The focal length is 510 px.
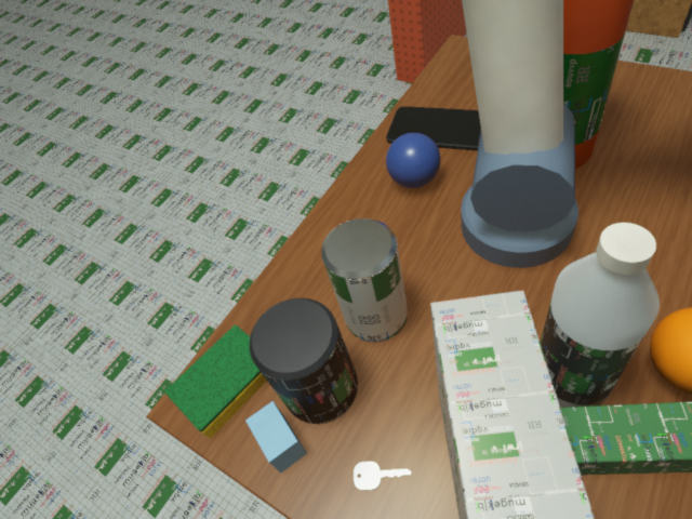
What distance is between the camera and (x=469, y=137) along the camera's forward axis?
65.4cm

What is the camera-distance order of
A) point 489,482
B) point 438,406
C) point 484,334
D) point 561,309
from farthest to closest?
point 438,406 > point 561,309 > point 484,334 > point 489,482

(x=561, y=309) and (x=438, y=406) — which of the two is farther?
(x=438, y=406)

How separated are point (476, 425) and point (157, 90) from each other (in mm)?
2176

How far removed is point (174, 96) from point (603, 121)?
5.976 feet

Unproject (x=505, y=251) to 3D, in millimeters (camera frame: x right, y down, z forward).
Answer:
(162, -8, 515)

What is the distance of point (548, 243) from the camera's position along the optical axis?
507mm

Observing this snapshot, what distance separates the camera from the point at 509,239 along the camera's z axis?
516mm

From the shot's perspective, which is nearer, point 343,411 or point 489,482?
point 489,482

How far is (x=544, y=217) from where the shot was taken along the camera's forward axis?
1.563 feet

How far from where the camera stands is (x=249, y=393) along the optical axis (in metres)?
0.494

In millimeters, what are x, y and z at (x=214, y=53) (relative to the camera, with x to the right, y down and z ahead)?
(-573, -898, 2215)

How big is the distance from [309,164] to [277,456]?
1.336 metres

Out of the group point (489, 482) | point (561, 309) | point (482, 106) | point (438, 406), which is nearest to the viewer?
point (489, 482)

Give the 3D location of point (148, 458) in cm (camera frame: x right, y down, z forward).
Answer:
(-45.5, 46.0, 117.2)

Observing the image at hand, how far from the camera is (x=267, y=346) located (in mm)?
406

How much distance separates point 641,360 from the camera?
1.494 ft

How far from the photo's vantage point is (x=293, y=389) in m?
0.405

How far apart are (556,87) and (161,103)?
6.408 feet

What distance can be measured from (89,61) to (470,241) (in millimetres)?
2447

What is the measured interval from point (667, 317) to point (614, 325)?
13.5cm

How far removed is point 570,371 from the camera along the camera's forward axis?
0.390m
